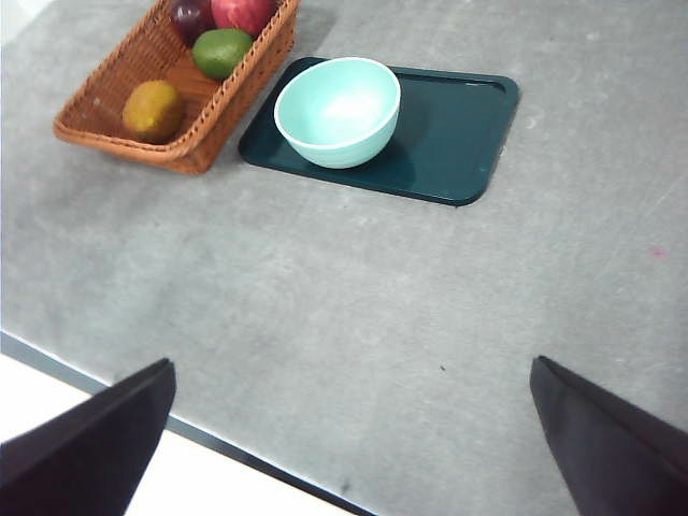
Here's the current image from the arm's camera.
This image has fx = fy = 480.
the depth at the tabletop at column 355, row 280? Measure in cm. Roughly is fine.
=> about 42 cm
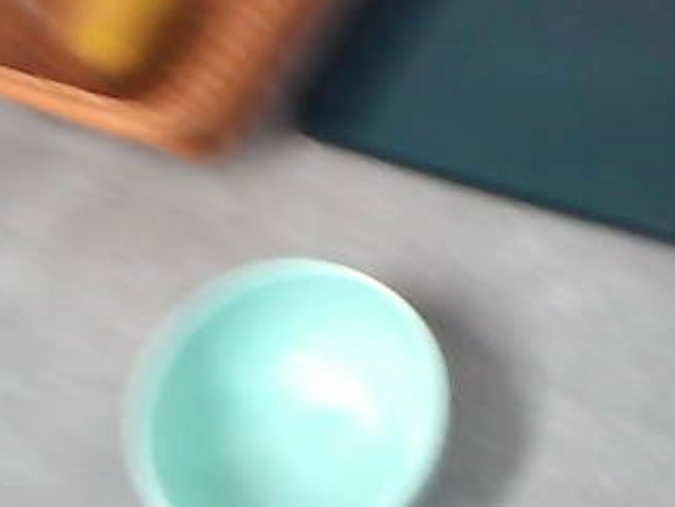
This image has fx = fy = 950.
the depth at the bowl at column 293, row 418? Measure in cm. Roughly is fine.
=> about 39 cm
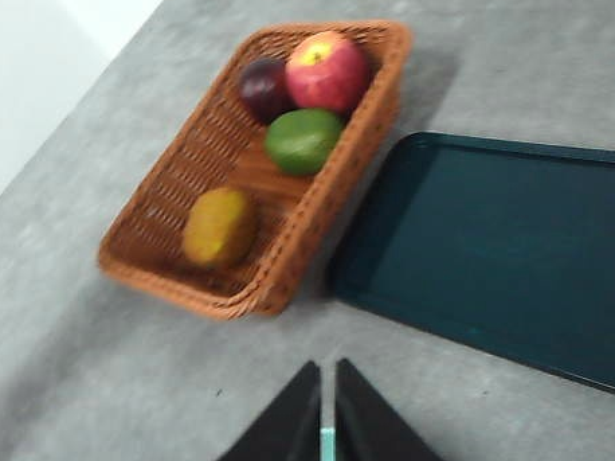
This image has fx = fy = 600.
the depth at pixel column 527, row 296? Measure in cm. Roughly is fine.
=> about 38 cm
